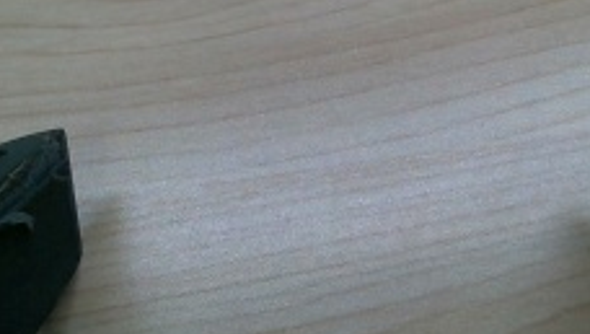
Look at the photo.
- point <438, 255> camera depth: 9.7 cm
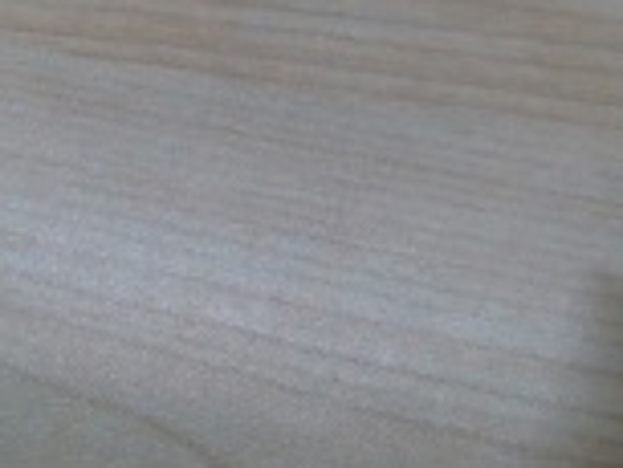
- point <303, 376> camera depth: 9.9 cm
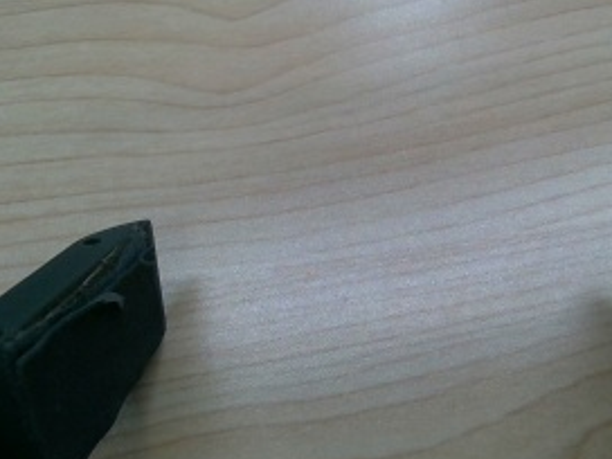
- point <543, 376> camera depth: 8.9 cm
